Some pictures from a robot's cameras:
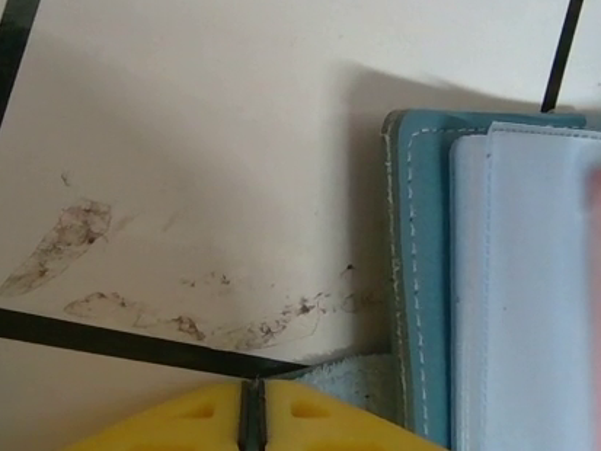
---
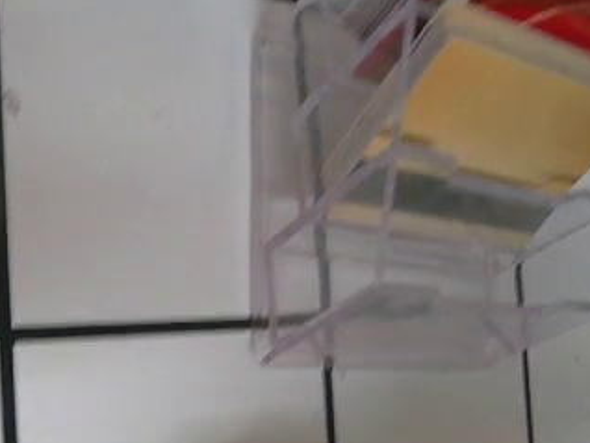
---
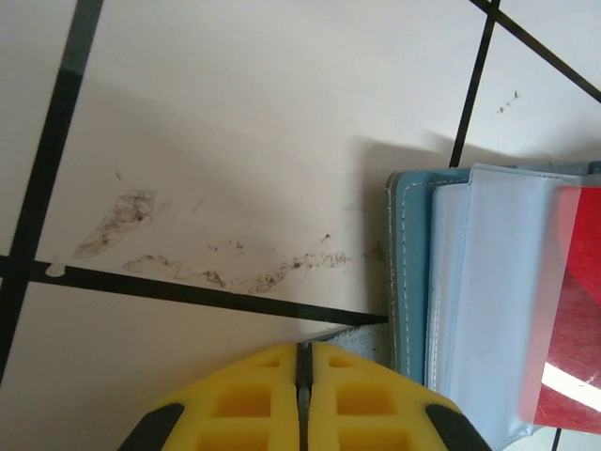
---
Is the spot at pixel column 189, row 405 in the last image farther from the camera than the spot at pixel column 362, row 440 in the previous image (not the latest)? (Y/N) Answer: N.
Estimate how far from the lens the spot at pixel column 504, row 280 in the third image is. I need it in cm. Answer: Approx. 10.5cm.
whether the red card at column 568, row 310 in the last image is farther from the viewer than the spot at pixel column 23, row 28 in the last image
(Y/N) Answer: Y.
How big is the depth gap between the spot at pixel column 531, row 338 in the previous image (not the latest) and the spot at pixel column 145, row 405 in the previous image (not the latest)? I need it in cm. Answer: Approx. 10.9cm.
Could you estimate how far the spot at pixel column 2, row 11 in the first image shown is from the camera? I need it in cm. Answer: Approx. 7.1cm.
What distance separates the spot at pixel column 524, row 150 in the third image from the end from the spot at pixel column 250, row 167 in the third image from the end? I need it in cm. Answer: Approx. 4.9cm.
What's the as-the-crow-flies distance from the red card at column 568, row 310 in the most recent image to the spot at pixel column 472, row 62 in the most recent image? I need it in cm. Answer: Approx. 8.4cm.
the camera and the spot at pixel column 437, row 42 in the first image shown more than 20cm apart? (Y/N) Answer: N.
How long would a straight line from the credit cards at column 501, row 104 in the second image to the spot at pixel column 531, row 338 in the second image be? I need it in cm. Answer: Approx. 12.1cm.
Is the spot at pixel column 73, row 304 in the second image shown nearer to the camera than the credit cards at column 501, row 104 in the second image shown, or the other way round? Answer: The spot at pixel column 73, row 304 in the second image shown.
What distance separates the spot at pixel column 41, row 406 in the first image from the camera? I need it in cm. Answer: Approx. 7.9cm.
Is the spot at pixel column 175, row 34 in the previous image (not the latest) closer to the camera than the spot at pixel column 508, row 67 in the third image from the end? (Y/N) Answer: N.
